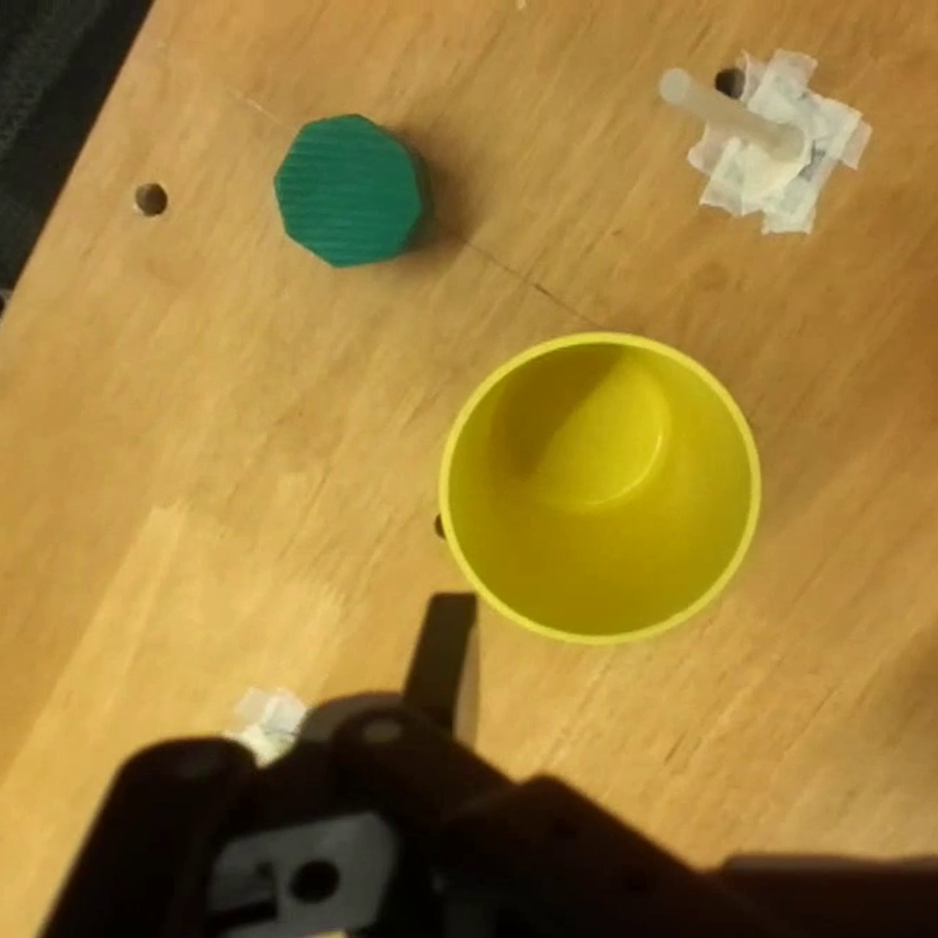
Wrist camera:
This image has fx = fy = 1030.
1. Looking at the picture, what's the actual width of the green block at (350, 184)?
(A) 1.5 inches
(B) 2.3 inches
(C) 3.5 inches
A
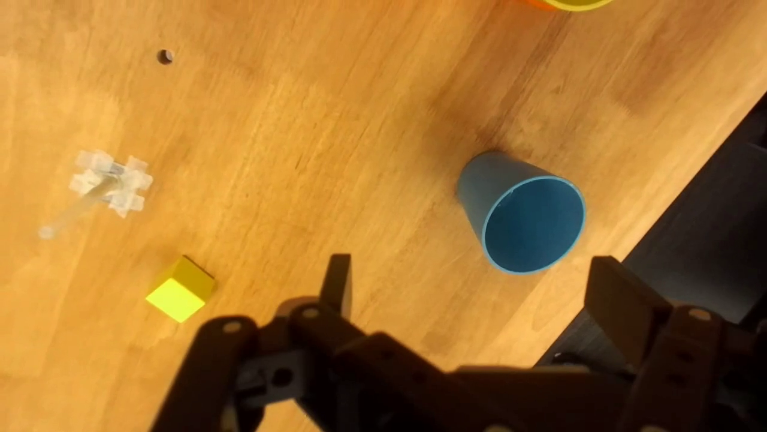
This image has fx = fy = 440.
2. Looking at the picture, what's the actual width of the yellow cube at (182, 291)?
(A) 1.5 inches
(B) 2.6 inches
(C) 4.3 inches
A
